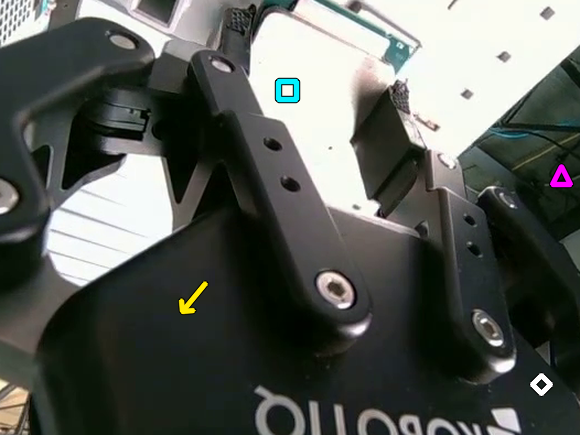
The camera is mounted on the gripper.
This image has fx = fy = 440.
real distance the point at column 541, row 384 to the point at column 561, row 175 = 1629 mm.
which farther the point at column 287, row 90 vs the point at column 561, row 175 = The point at column 561, row 175.
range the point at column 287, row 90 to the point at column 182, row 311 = 103 mm.
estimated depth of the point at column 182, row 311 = 66 mm.
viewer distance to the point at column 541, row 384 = 84 mm.
